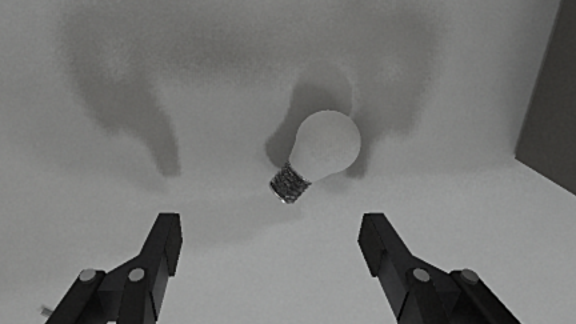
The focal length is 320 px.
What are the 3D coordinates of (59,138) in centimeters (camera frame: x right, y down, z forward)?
(-10.0, -1.1, 12.8)

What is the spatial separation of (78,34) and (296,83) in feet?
0.285

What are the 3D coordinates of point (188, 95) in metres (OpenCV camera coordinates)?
(-0.041, -0.028, 0.126)

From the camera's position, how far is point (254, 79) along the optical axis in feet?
0.415

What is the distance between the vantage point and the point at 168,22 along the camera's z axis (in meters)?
0.112

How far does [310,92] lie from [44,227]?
0.474ft

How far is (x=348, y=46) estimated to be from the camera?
12.5cm

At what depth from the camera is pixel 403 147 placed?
5.87 inches

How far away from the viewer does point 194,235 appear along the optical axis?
0.525ft

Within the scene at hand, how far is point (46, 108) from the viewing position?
0.121m

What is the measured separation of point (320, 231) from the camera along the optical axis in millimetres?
167

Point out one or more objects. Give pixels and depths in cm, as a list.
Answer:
- bulb (316, 154): 12.0 cm

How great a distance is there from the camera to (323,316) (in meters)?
0.196
